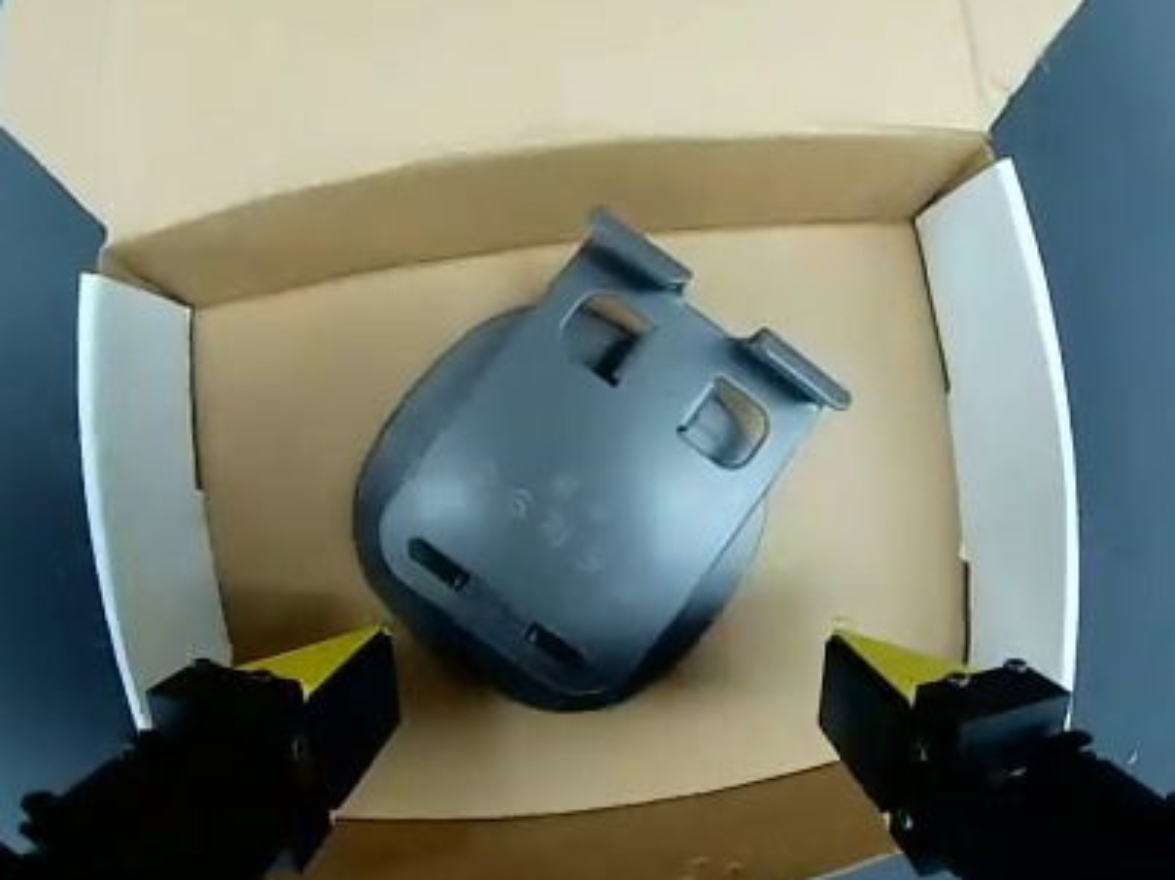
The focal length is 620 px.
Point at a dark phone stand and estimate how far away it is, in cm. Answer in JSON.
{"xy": [575, 502], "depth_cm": 10.9}
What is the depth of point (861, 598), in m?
0.132
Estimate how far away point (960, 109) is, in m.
0.097
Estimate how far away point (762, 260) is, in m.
0.134
